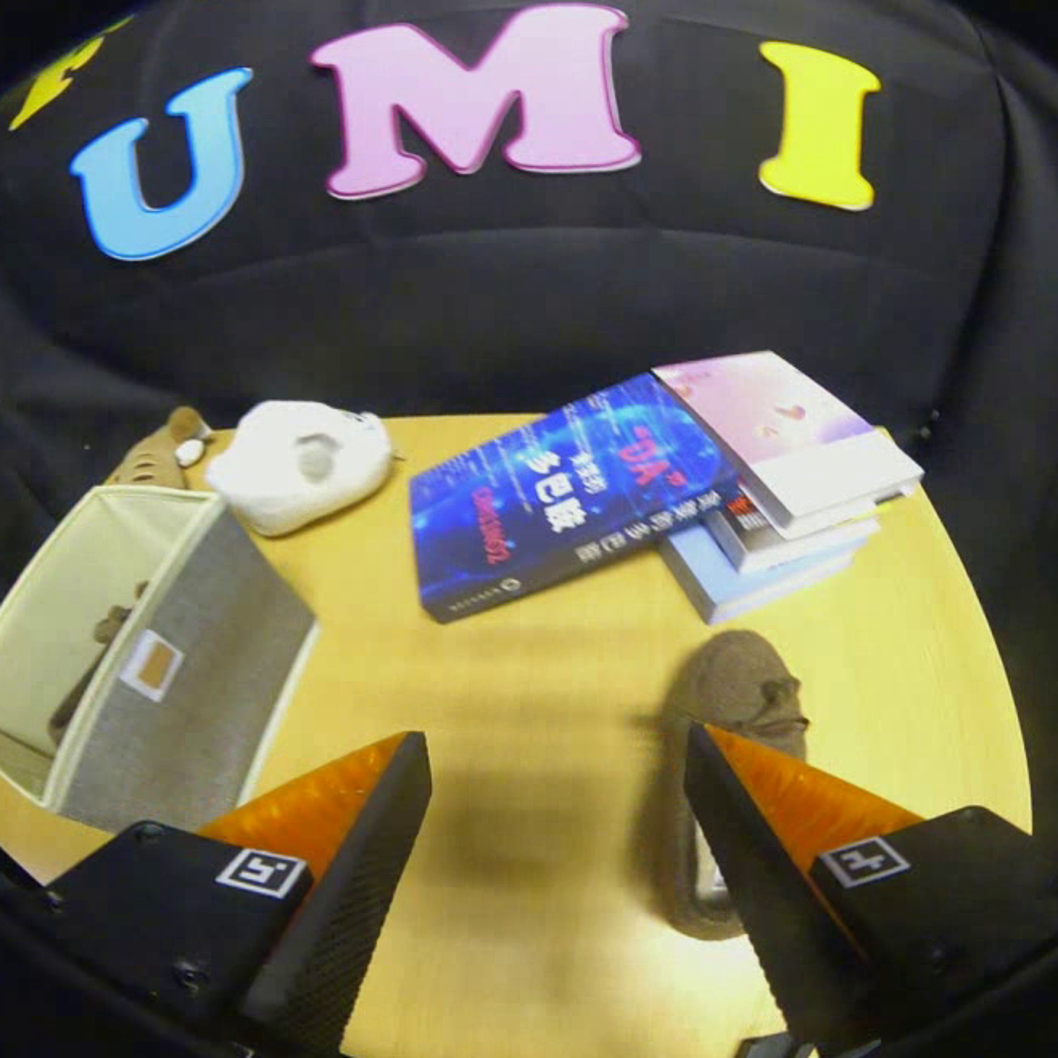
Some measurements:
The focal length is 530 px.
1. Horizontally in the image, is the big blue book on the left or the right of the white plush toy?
right
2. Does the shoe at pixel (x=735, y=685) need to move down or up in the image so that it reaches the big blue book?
up
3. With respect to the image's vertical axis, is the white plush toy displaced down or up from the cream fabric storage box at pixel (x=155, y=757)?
up
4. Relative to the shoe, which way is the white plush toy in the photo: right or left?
left
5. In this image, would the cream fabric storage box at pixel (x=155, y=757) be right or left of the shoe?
left
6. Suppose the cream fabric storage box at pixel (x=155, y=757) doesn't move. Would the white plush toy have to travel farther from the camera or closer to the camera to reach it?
closer
